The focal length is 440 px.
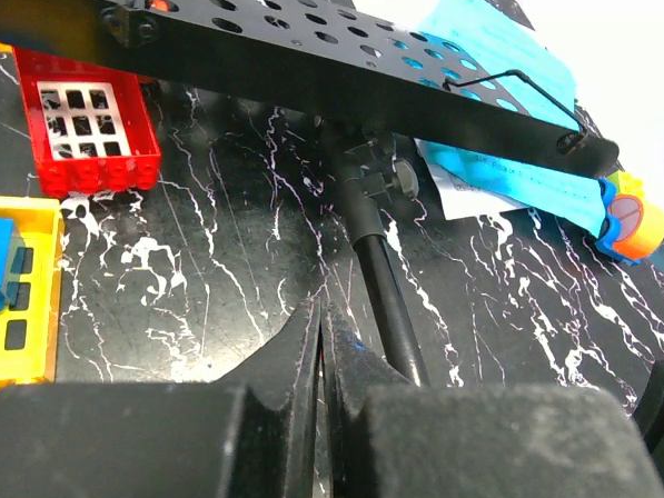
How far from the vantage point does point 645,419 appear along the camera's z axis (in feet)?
0.106

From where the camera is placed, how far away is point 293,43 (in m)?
0.229

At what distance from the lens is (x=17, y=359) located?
0.224 metres

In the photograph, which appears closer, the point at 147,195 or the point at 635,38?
the point at 147,195

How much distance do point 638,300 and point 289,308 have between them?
0.385 metres

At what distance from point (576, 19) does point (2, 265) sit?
714 millimetres

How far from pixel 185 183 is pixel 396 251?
0.564ft

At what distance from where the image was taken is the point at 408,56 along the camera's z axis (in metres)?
0.283

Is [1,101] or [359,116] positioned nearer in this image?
[359,116]

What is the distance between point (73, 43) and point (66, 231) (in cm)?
11.7

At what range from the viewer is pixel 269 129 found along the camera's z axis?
1.184ft

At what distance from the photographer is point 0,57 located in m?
0.296

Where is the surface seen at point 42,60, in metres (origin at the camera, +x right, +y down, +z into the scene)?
(-0.184, -0.120, 0.274)

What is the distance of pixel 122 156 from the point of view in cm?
25.7

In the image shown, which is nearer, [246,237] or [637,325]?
[246,237]

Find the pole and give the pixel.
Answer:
[384,288]

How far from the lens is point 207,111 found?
34.4cm

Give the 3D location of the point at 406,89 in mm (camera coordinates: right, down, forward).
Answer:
(43, -91, 251)
